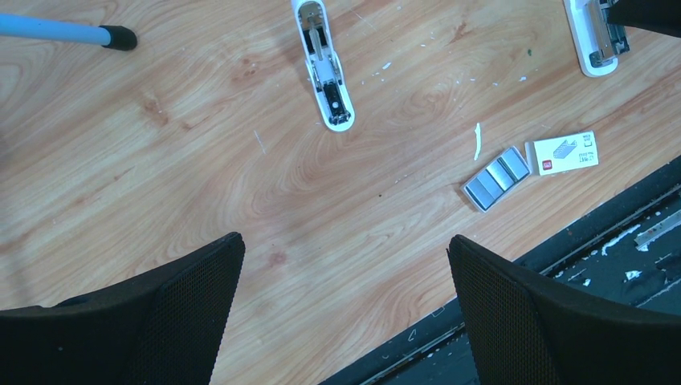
Lining my fingers up with the stapler at column 322, row 62 takes a sideways move of 22 millimetres left.
Moving straight along its axis, the tool tip reaches the level of the stapler at column 322, row 62 after 183 millimetres.
